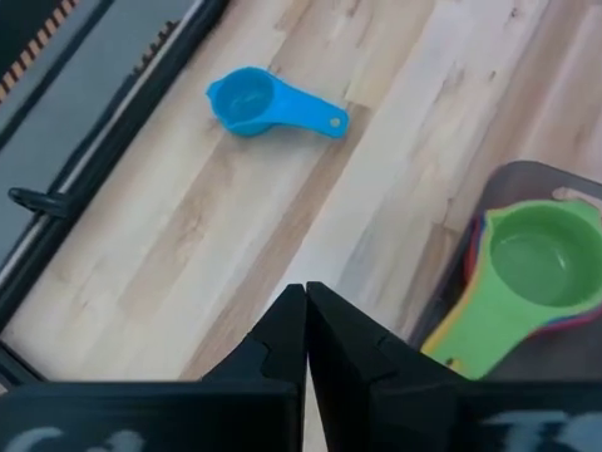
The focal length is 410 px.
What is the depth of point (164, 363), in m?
0.356
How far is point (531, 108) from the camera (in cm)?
36.0
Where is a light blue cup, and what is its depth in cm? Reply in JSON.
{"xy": [257, 102], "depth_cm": 41.1}
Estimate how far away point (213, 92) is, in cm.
40.5
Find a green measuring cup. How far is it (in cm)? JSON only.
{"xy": [544, 276], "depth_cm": 27.9}
